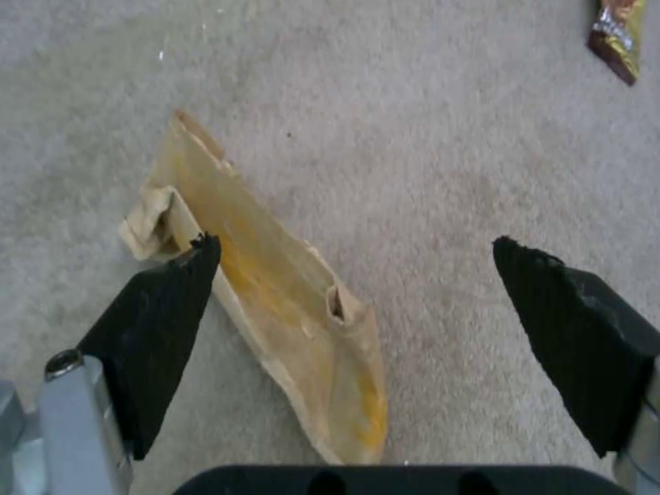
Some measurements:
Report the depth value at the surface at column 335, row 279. 156 millimeters
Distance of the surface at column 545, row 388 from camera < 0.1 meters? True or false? false
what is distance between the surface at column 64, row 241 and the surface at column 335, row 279 157 millimeters
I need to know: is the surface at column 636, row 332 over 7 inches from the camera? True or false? false
